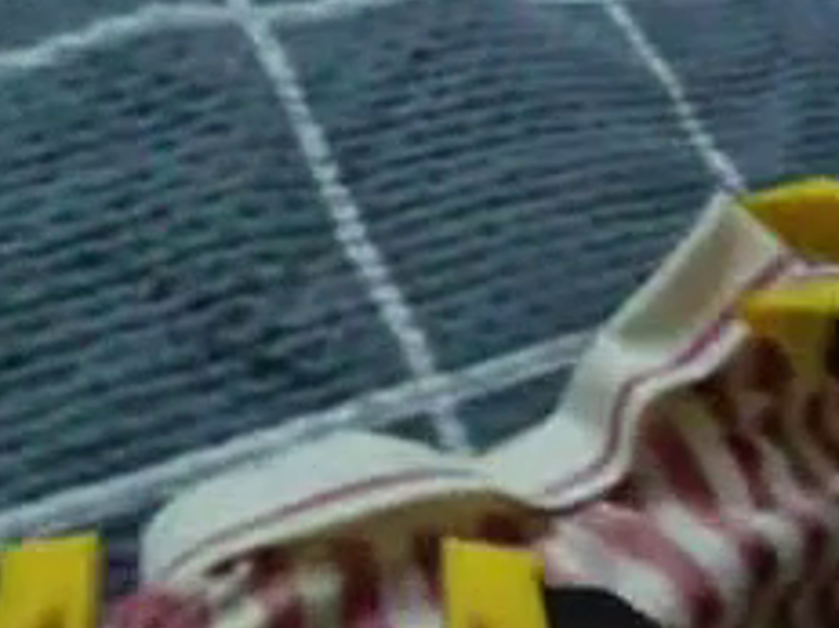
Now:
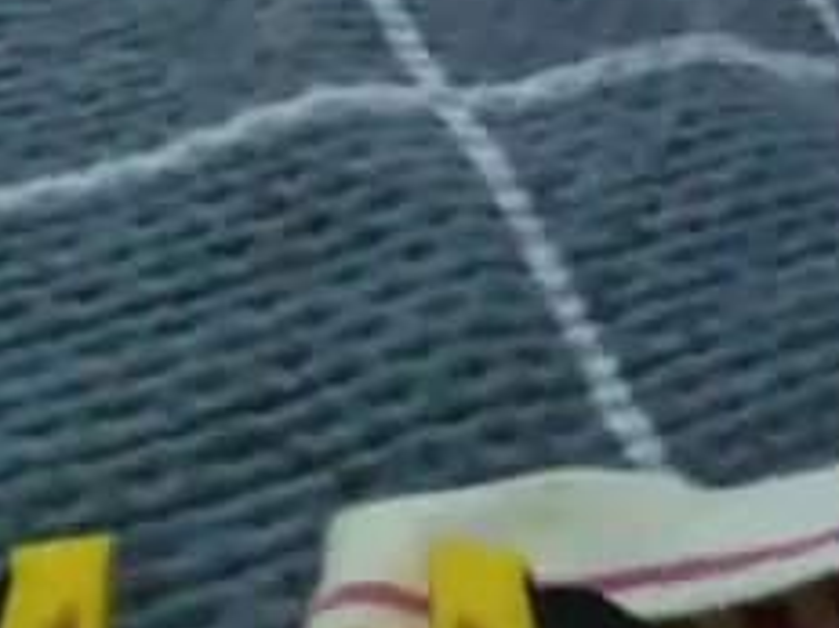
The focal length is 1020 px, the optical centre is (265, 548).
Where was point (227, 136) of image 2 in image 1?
[82, 40]
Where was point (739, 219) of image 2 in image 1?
[466, 110]
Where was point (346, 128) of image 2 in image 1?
[170, 37]
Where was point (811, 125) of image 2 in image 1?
[540, 40]
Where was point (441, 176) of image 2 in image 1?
[238, 74]
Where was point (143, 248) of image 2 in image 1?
[18, 122]
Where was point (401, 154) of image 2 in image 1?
[210, 57]
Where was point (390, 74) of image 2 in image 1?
out of view
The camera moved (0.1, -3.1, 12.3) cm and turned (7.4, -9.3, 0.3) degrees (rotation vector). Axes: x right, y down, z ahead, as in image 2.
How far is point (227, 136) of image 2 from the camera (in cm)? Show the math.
Match in image 1: (82, 40)
Lens distortion: too large to triangulate
Depth by eye ≈ 30.6 cm
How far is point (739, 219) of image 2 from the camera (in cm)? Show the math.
Match in image 1: (466, 110)
Lens distortion: too large to triangulate
Depth by eye ≈ 32.4 cm
